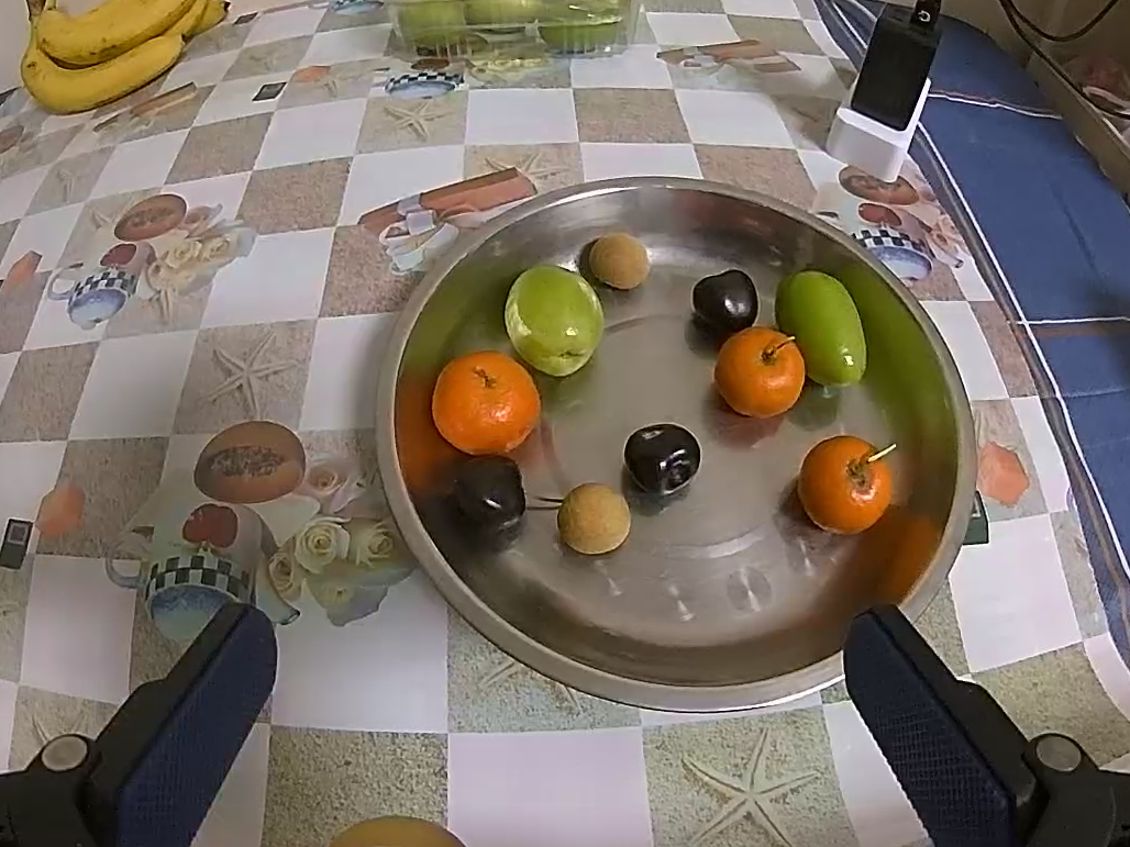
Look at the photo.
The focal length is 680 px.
**Question:** Suppose the dark fruit at [658, 452] exactly fills one box and the steel bowl at [726, 601] exactly fills another. Which box holds the dark fruit at [658, 452], the bigger box or the smaller box?
**Answer:** the smaller box

**Question:** If each were laid down on its own shelf, which would need the longer shelf, the tan round fruit at [591, 516] or the steel bowl at [726, 601]?
**Answer:** the steel bowl

